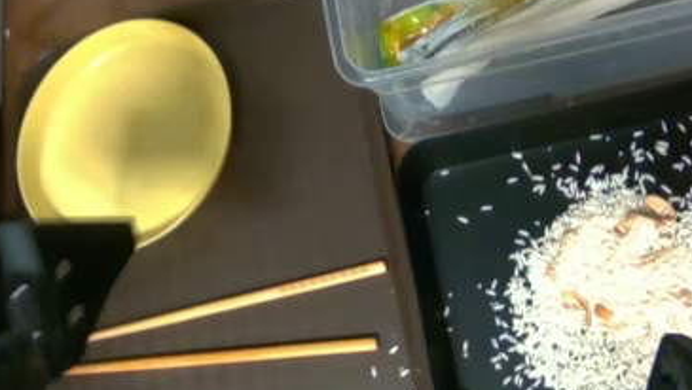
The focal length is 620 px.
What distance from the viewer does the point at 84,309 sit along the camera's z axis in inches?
10.61

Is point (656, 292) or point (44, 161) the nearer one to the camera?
point (656, 292)

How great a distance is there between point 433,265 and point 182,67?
246 mm

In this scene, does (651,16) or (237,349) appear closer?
(651,16)

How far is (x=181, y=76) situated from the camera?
47.2 cm

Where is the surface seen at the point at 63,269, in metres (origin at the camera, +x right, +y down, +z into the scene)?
(-0.120, 0.032, 0.260)

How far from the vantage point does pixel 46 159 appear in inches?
19.09

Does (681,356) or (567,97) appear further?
(567,97)

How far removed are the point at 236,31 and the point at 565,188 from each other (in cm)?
26.9

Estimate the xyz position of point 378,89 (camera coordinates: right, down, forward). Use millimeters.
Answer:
(18, -58, 338)

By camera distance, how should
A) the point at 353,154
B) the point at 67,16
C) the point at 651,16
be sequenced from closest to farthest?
the point at 651,16 → the point at 353,154 → the point at 67,16

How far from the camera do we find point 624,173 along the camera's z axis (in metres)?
0.374

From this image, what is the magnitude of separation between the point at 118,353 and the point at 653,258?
35.5 centimetres

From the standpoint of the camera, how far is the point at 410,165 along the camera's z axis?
396 mm

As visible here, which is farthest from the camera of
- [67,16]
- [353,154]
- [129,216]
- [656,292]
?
[67,16]

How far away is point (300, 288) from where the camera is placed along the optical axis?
41.2 centimetres

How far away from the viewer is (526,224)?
15.09 inches

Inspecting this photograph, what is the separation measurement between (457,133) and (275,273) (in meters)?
0.153

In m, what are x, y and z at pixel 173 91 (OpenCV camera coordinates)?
(-0.134, -0.080, 0.472)

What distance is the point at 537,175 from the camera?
0.388 m

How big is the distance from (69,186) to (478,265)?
31.7 cm

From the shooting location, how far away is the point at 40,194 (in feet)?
1.549

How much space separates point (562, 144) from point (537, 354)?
0.129 metres
